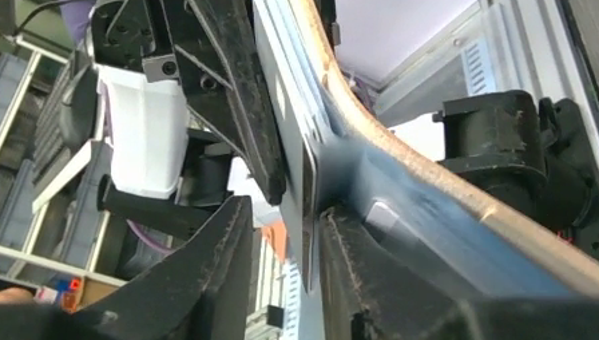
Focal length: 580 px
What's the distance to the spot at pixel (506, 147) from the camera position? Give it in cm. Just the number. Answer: 41.8
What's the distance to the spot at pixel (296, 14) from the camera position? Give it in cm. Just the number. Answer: 13.0
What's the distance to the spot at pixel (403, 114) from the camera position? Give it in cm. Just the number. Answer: 76.8
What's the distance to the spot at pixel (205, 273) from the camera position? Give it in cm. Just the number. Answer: 9.1
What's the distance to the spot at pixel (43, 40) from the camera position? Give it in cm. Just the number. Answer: 410.3
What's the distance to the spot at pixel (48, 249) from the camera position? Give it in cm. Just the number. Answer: 367.7
